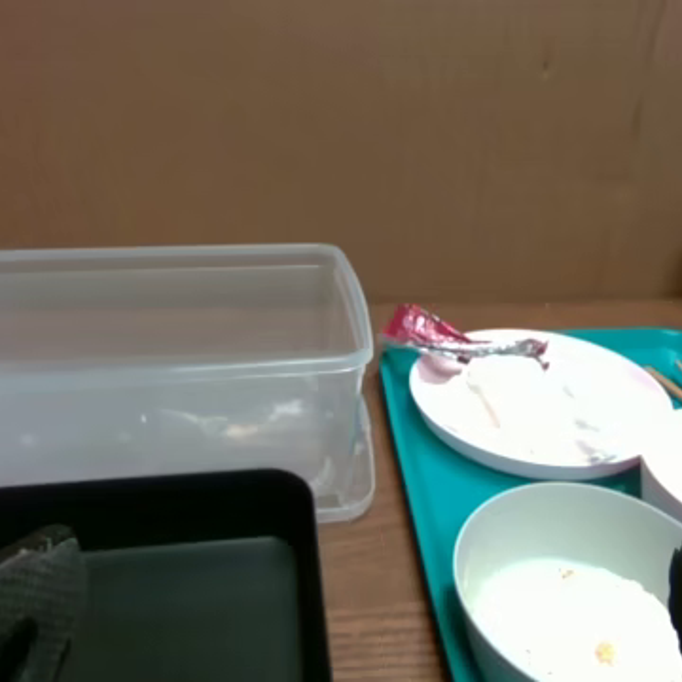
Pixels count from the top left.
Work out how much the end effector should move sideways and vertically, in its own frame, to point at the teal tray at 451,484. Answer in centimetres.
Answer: 4.4 cm right; 17.5 cm down
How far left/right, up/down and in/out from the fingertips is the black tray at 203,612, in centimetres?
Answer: 8.4 cm left; 17.2 cm down; 13.5 cm forward
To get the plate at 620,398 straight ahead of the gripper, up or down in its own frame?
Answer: down
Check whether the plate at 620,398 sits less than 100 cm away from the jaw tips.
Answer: yep
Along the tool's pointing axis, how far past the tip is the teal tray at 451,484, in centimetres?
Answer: 23.4 cm
